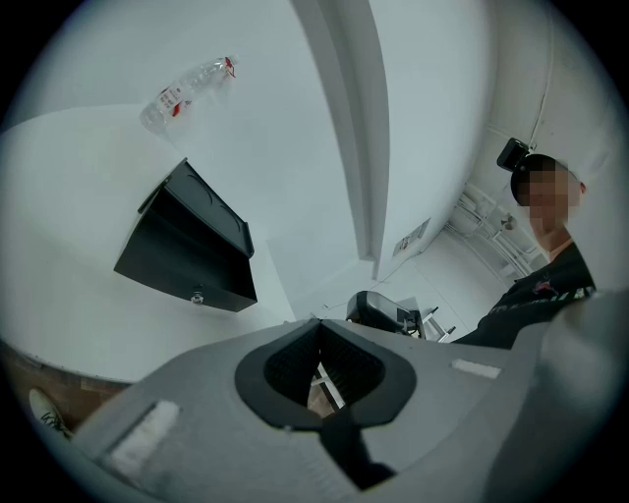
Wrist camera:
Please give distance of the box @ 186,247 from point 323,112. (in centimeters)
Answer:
63.7 cm
